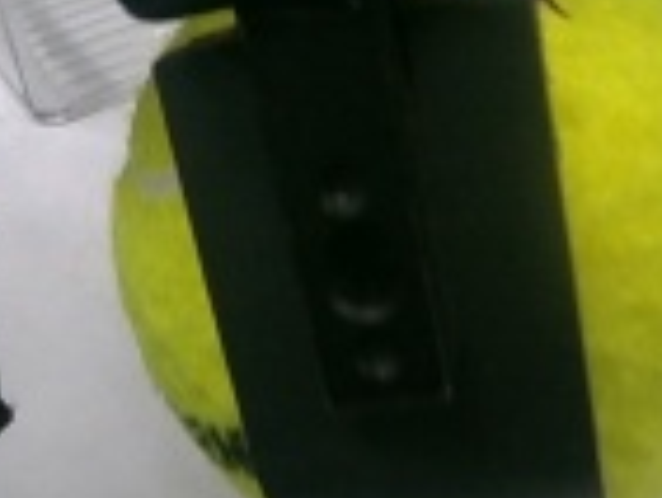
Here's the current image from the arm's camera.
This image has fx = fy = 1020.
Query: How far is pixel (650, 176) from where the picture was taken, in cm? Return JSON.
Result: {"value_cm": 6.8}
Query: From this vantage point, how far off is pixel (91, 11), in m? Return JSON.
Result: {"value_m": 0.272}
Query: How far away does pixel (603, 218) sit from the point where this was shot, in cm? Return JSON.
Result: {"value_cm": 6.8}
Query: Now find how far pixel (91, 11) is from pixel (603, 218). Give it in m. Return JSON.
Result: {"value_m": 0.228}
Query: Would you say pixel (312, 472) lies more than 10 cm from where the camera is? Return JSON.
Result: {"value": false}
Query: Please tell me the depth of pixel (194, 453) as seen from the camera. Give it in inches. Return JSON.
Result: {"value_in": 7.5}
